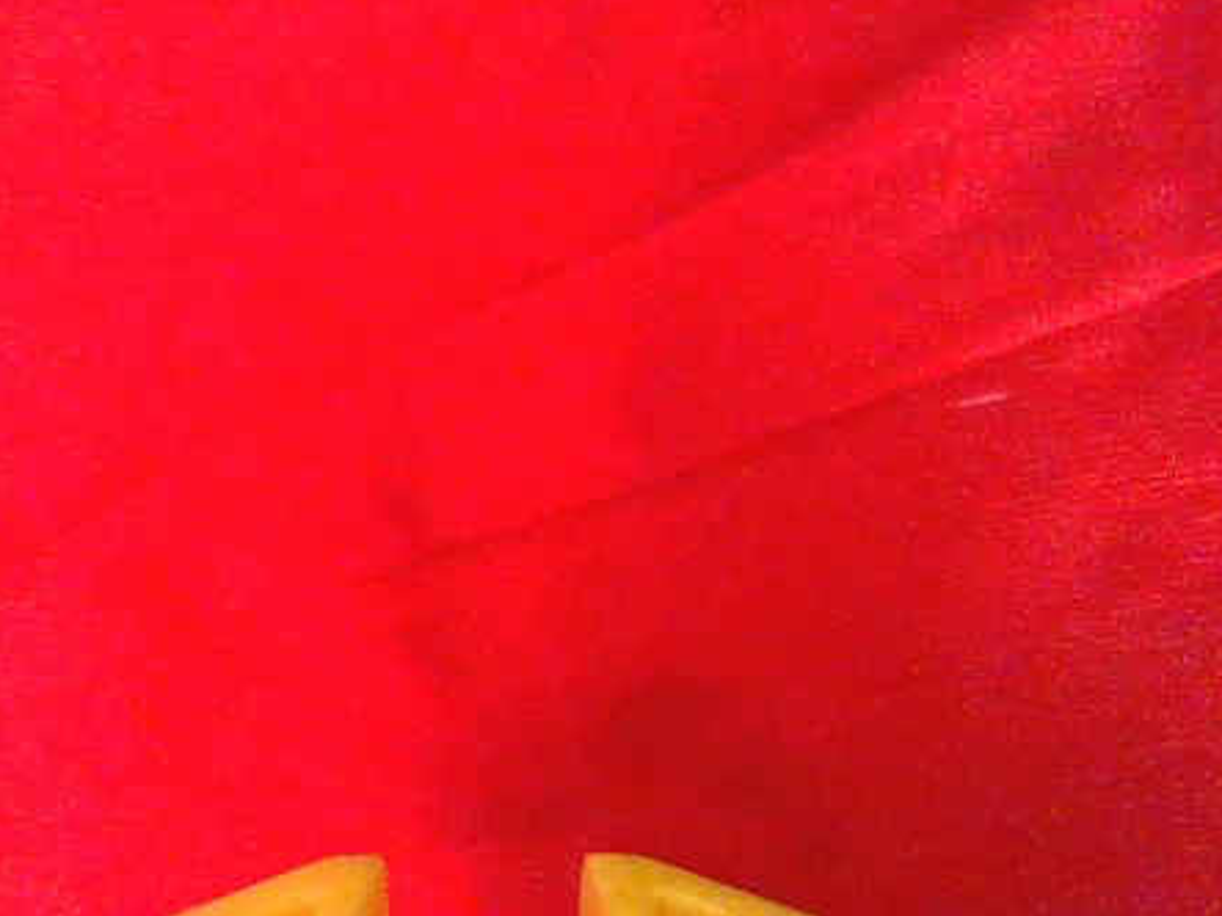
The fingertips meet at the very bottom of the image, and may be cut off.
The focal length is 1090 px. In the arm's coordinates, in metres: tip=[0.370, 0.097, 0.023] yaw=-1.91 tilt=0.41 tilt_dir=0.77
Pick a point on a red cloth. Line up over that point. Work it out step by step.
Red cloth: at (486, 362)
Going straight down, the gripper lands at: (521, 847)
Error right in the picture ≈ -0.002 m
Error up in the picture ≈ 0.046 m
Picture right, in the arm's axes = (cos(yaw), sin(yaw)) = (cos(-1.91), sin(-1.91)) = (-0.333, -0.943)
Picture up, in the arm's axes = (-sin(yaw), cos(yaw)) = (0.943, -0.333)
Move = error right × picture right + error up × picture up = -0.002 × (-0.333, -0.943) + 0.046 × (0.943, -0.333) = (0.044, -0.013) m
Target = tip + move = (0.370, 0.097) + (0.044, -0.013) = (0.414, 0.084) m
Distance to move = √(0.044² + (-0.013)²) = 0.046 m
Lined up before moving (within 0.02 m)? 0.046 ≥ 0.02, so no
